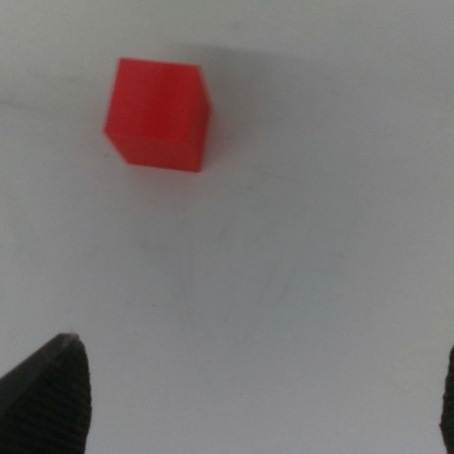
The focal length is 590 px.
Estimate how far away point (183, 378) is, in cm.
34.6
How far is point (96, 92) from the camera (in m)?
0.409
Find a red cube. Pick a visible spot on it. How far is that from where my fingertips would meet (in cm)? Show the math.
Where the fingertips would meet: at (263, 381), depth ≈ 11.9 cm
Red cube: at (158, 114), depth ≈ 34.1 cm
Ahead = object depth - fingertip depth = 34.1 - 11.9 = 22.2 cm
Right of the fingertips ≈ -4.6 cm
Down from the fingertips ≈ -9.4 cm
Total distance = √(ahead² + right² + down²) = √(22.2² + (-4.6)² + (-9.4)²) = 24.5 cm
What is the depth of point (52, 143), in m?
0.401
